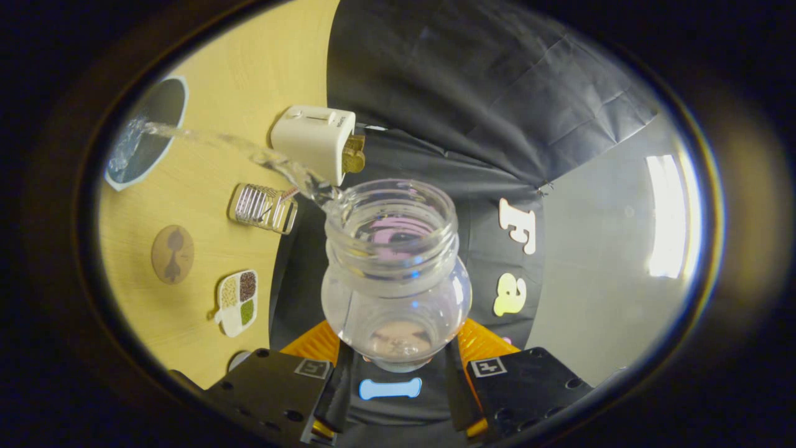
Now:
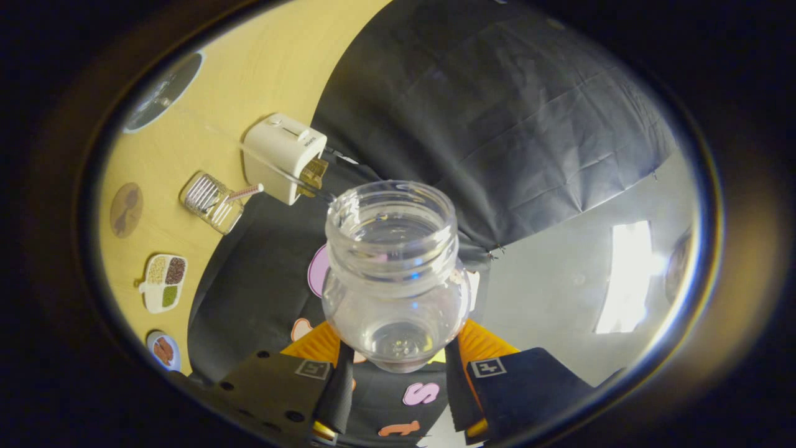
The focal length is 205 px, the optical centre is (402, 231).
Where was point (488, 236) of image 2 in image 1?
[534, 174]
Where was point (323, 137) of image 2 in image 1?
[351, 113]
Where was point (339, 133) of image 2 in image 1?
[359, 106]
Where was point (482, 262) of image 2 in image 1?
[533, 200]
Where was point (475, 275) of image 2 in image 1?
[530, 214]
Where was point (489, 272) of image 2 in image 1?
[543, 210]
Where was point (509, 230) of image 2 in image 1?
[554, 165]
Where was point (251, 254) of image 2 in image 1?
[315, 241]
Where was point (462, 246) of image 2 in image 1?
[513, 189]
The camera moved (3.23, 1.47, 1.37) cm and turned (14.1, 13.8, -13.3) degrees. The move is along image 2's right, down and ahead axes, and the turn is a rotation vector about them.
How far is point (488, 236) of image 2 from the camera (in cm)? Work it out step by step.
Same point in image 1: (534, 174)
Lens distortion: too large to triangulate
Estimated depth ≈ 120.0 cm
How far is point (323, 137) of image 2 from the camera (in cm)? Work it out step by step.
Same point in image 1: (351, 113)
Lens distortion: too large to triangulate
Estimated depth ≈ 36.9 cm
